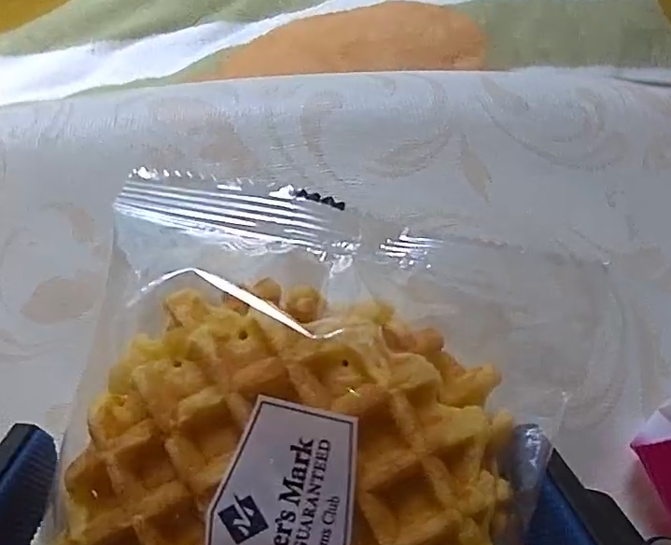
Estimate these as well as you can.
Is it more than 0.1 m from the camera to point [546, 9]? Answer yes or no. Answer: Yes.
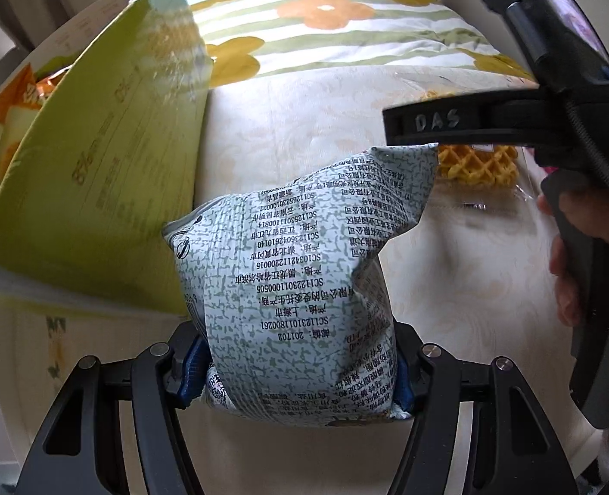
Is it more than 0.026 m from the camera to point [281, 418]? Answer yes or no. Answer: Yes.
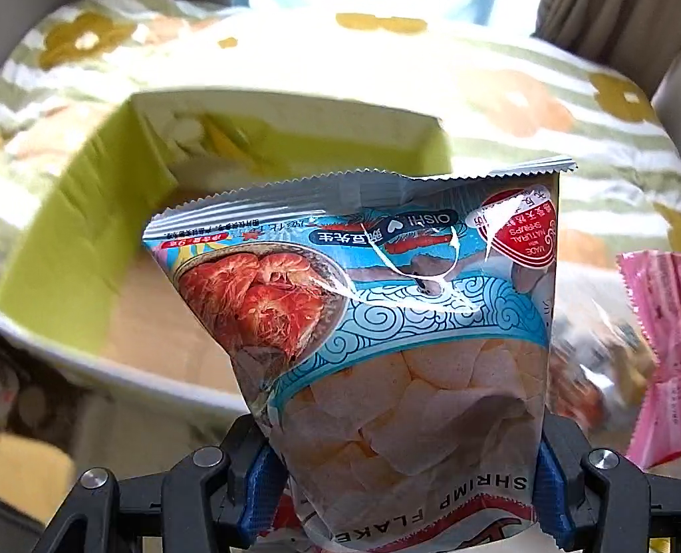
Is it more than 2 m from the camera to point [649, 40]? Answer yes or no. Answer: No.
